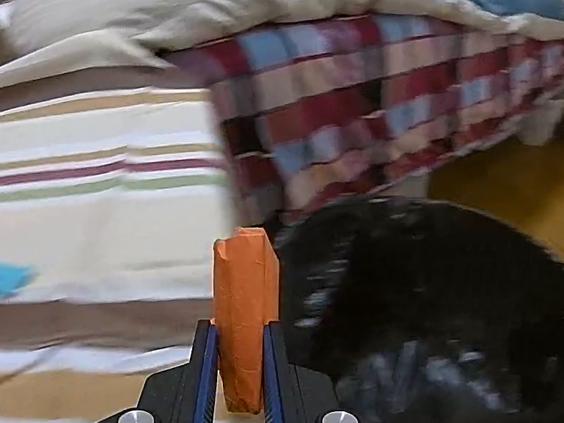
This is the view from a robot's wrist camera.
With sorted(objs, key=lambda o: o.x), would the black bin at pixel column 445, row 330 appear after or before a detection at the image's centre column?

after

If the robot visits the orange wrapper first and then the plaid skirt, which way does it travel between them, left or right?

right

Suppose a toss meant for the plaid skirt hit the orange wrapper instead. Did it go wide to the right or left of the target, as seen by the camera?

left

Moving at the same steady speed straight from the camera, which could the gripper reach first, the plaid skirt or the orange wrapper?

the orange wrapper

Of the orange wrapper and the plaid skirt, is the plaid skirt the one that isn't nearer the camera?

yes

Trimming the image from the top edge downward, which of the orange wrapper or the plaid skirt stays visible longer?

the orange wrapper

